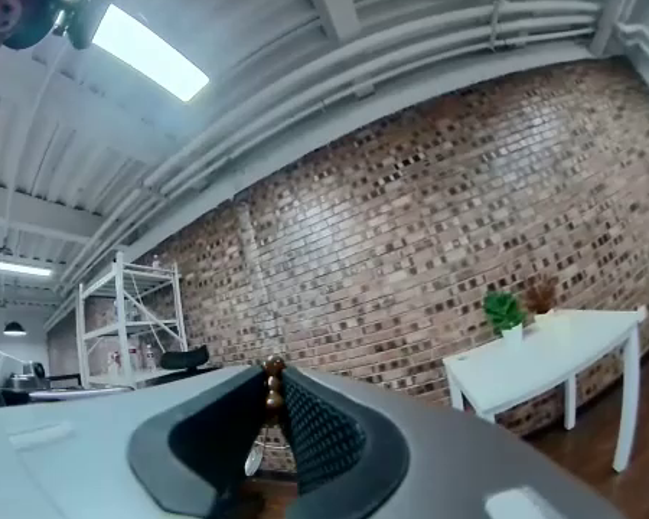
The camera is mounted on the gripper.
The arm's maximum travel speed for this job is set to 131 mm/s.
Give me the direct distance from point (465, 185) to the spoon @ (274, 385). (in metres) Use a full sentence.
The distance separating point (465, 185) and the spoon @ (274, 385) is roughly 1.54 metres.
Find which of point (261, 322) and point (121, 189) lies farther from the camera. Use a full sentence.
Seen from the camera, of point (261, 322) and point (121, 189) the further one is point (121, 189).
Which lies at a shorter distance from the camera: the spoon @ (274, 385) or point (354, 143)? Use a full sentence.
Looking at the spoon @ (274, 385) and point (354, 143), the camera sits closer to the spoon @ (274, 385).
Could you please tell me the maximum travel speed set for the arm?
The arm's maximum travel speed is set to 131 mm/s.
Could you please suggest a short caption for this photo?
Gripper in a brick-walled room
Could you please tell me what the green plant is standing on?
A white table
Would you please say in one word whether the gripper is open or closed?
Closed
